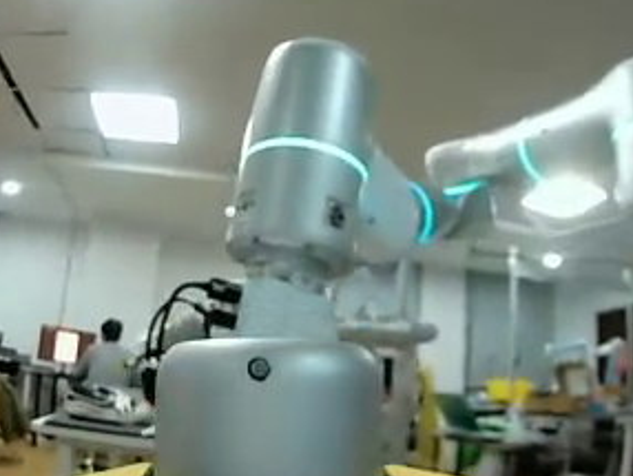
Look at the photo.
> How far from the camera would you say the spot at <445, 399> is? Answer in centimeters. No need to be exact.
Approx. 227 centimeters.
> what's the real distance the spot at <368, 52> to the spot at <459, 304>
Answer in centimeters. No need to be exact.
Approx. 302 centimeters.
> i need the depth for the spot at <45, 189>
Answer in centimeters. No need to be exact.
Approx. 403 centimeters.
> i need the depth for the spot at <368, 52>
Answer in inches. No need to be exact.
Approx. 95 inches.
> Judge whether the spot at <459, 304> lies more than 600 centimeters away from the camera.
No.
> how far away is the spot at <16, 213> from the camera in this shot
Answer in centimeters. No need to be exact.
Approx. 442 centimeters.
